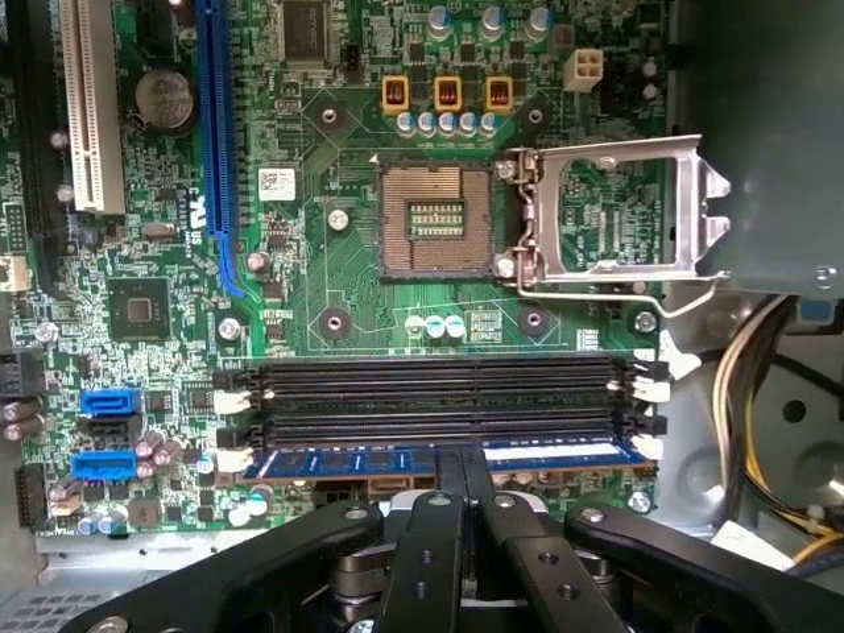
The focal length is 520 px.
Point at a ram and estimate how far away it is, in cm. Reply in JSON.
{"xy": [384, 462], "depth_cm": 18.1}
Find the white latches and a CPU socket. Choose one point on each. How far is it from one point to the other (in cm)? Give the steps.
White latches: pixel (234, 459), depth ≈ 18.1 cm
CPU socket: pixel (435, 218), depth ≈ 19.2 cm
Gap in the image plane ≈ 11.2 cm
Depth gap = 19.2 − 18.1 = 1.1 cm
Distance = √(gap in the image plane² + depth gap²) = √(11.2² + 1.1²) = 11.3 cm
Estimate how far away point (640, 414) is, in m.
0.191
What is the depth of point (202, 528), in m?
0.203
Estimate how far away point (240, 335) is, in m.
0.195
